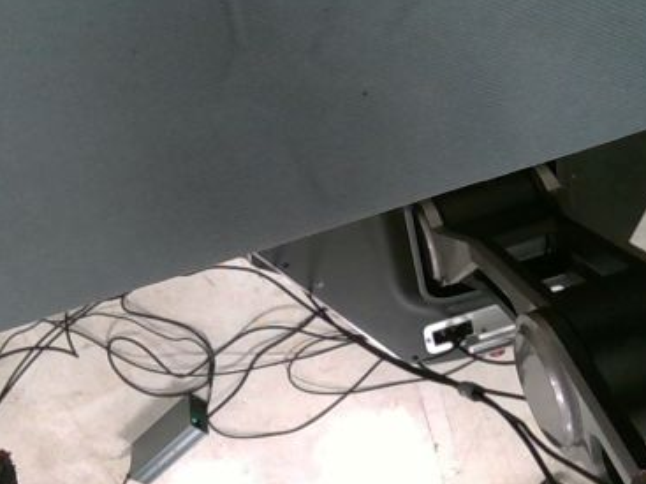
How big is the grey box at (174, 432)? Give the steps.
Actual span ≈ 23.7 cm
Edges: (128, 476), (206, 403)
Apparent span = √((206 - 128)² + (476 - 403)²) = 107 px
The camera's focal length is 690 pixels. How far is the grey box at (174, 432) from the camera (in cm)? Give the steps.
Distance = focal length × actual span / apparent span = 690 × 23.7 / 107 = 152.8 cm
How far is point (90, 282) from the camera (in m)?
0.233
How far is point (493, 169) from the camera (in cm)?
22.6
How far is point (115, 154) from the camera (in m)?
0.208
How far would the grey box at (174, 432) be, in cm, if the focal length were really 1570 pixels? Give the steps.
Distance = focal length × actual span / apparent span = 1570 × 23.7 / 107 = 347.7 cm
